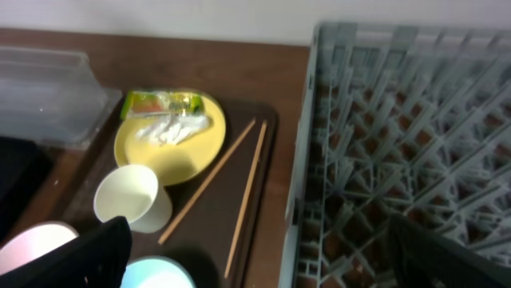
Input: Taking max over x of the image's centre point and the light blue bowl at (155, 272), which would be picked, the centre or the object?
Output: the centre
Input: Panning which way, left or right, would be sensible if you want the light blue bowl at (155, 272) centred in the shot?
Output: left
